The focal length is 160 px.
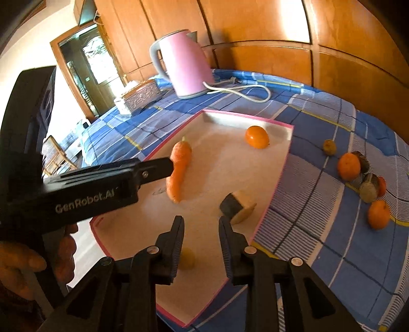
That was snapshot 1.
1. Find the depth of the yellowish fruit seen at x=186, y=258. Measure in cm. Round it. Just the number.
15
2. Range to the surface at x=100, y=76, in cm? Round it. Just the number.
261
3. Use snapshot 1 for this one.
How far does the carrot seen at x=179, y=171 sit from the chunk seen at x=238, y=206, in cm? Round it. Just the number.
10
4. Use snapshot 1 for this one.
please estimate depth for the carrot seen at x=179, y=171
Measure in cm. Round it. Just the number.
21
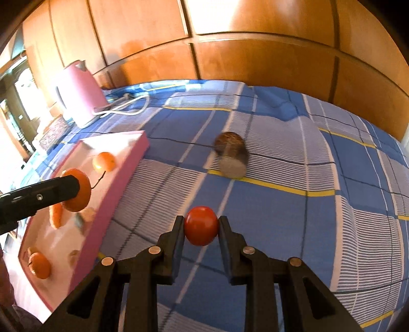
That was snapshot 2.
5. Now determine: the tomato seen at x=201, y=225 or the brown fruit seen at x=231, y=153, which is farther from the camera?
brown fruit
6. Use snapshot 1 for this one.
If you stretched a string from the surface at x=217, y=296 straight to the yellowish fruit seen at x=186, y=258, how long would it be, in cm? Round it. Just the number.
5
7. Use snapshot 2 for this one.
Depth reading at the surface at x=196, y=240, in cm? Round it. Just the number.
11
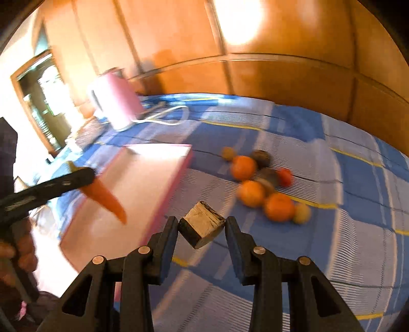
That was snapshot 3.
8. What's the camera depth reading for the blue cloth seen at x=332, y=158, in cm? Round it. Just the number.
21
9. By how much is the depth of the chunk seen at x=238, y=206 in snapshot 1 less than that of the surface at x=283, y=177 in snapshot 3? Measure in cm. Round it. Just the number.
6
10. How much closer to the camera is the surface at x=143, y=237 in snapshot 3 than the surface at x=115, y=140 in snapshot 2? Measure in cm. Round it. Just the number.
7
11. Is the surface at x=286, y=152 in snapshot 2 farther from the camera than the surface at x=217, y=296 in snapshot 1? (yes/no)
yes
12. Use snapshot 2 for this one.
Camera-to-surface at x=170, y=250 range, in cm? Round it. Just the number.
8
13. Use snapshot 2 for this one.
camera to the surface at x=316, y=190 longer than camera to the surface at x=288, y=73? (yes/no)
no
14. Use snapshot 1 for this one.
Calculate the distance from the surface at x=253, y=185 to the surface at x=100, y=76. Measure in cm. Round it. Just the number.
426
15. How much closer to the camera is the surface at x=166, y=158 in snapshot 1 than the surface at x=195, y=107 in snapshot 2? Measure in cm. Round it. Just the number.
18
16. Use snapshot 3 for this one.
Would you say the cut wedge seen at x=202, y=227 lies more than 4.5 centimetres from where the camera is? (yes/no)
yes
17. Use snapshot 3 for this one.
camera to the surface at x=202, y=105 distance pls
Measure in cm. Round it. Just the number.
47
